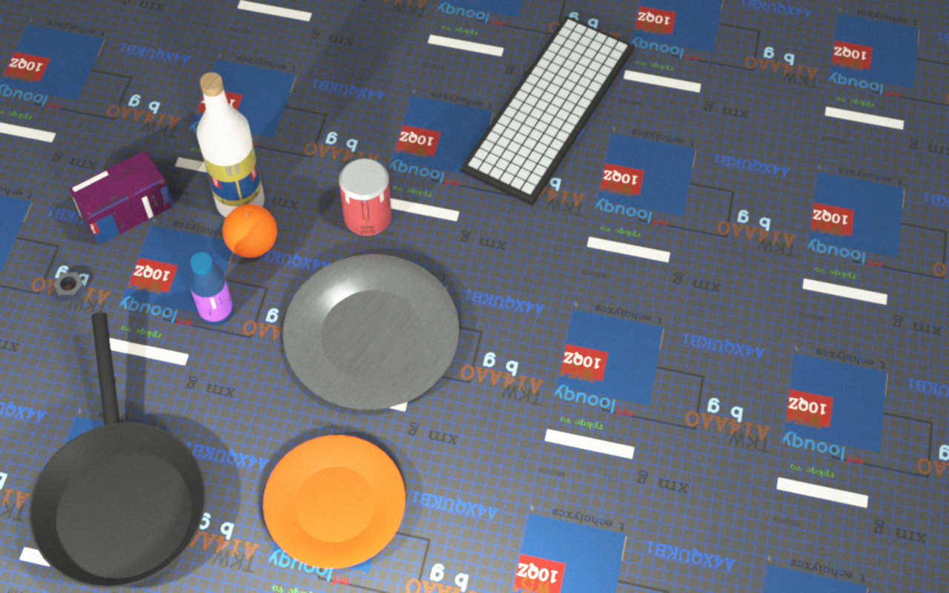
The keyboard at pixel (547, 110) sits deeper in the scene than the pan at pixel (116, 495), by 31 cm.
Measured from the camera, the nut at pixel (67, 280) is 216 cm away.
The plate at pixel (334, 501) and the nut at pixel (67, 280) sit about 55 cm from each other.
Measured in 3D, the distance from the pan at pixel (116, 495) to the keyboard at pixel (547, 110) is 90 cm.
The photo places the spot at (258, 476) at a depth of 202 cm.
